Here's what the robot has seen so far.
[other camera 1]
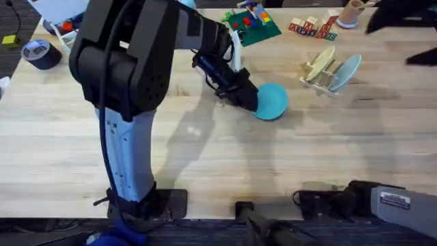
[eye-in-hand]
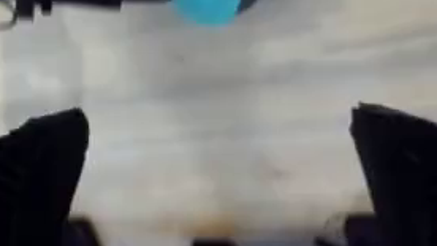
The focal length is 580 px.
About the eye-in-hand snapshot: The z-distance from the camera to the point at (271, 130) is 0.53m.
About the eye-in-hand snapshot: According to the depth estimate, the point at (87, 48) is 0.57m from the camera.
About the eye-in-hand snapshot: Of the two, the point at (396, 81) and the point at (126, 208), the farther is the point at (126, 208).
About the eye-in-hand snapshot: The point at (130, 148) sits 0.60m from the camera.
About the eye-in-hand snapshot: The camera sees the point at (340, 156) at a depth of 0.51m.
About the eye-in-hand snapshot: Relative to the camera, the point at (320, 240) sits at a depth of 0.55m.
